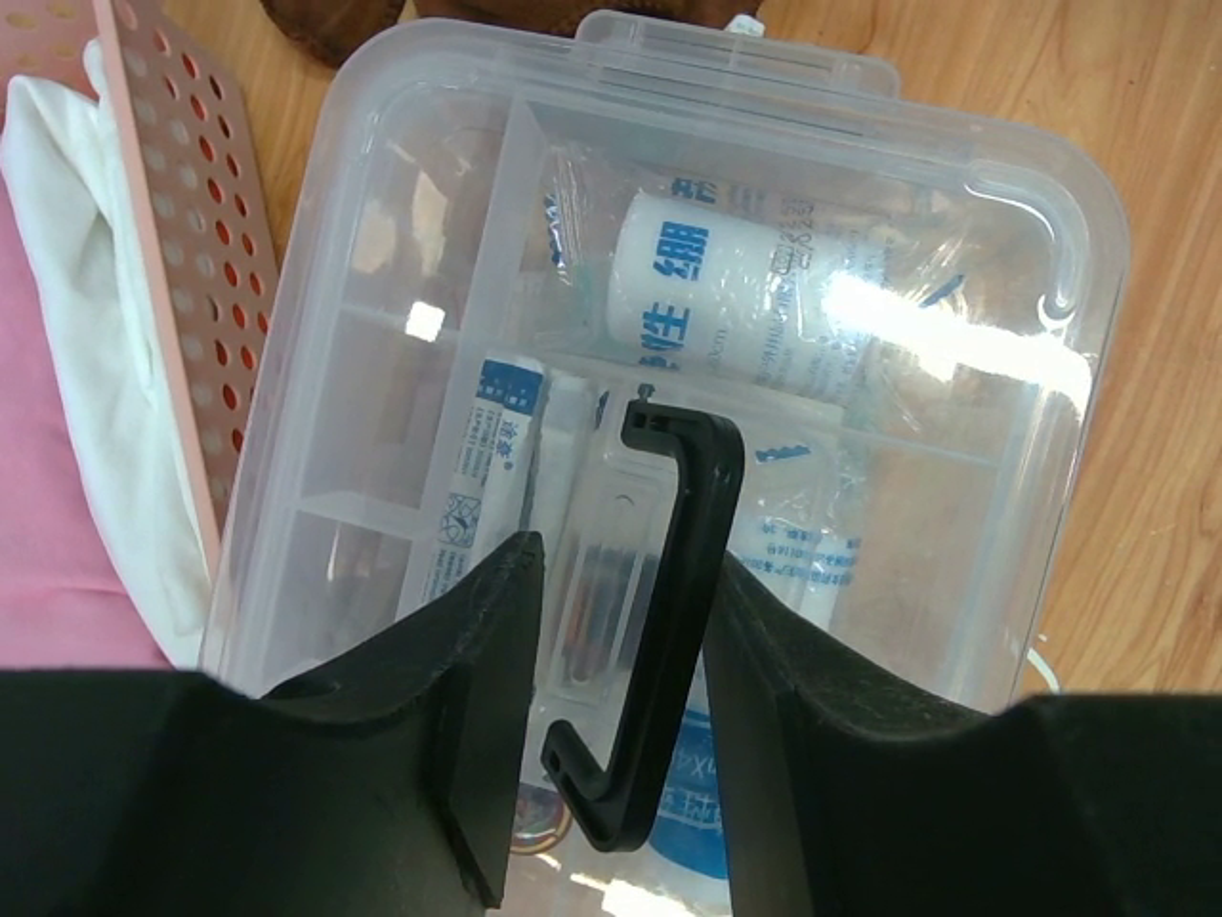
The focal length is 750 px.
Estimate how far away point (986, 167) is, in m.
0.147
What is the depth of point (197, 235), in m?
0.240
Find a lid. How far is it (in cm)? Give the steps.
Pixel: (548, 230)
Edge pixels: (260, 382), (1047, 573)
Size in the image = √((1047 − 260)² + (573 − 382)²) = 810 px
True size ≈ 16.9 cm
Distance from the camera = focal length × true size / size in the image = 750 × 16.9 / 810 = 15.6 cm
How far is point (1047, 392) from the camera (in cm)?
14.3
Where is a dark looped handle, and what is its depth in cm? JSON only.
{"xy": [613, 801], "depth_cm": 12.1}
